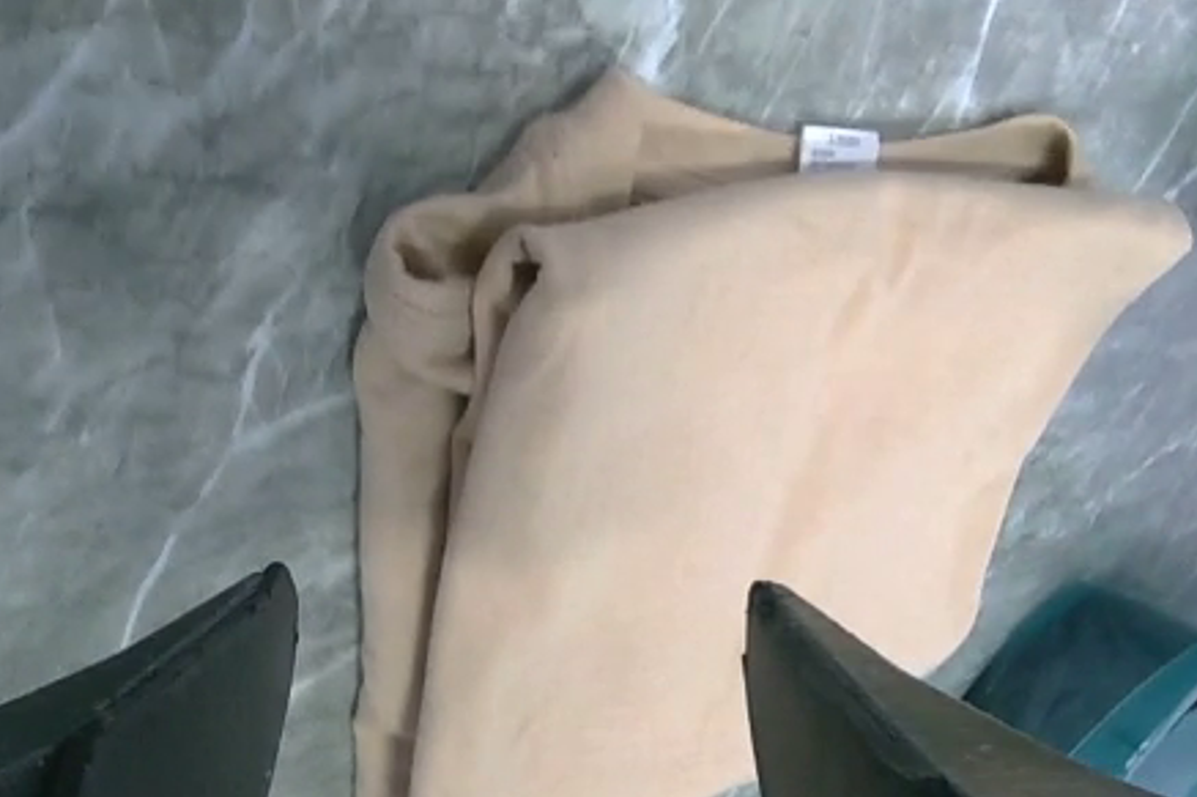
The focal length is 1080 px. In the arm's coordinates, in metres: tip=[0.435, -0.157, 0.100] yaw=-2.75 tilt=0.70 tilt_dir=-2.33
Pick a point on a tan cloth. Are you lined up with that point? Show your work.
Tan cloth: at (669, 371)
Going straight down, the gripper lands at: (266, 362)
Gap right in the picture ~ 0.075 m
Gap up in the picture ~ -0.014 m
Picture right, in the arm's axes = (cos(yaw), sin(yaw)) = (cos(-2.75), sin(-2.75)) = (-0.924, -0.382)
Picture up, in the arm's axes = (-sin(yaw), cos(yaw)) = (0.382, -0.924)
Move = gap right * picture right + gap up * picture up = 0.075 * (-0.924, -0.382) + (-0.014) * (0.382, -0.924) = (-0.075, -0.016) m
Goal = tip + move = (0.435, -0.157) + (-0.075, -0.016) = (0.360, -0.173) m
Distance to move = sqrt((-0.075)**2 + (-0.016)**2) = 0.077 m
Lined up (within 0.02 m)? 0.077 >= 0.02, so no
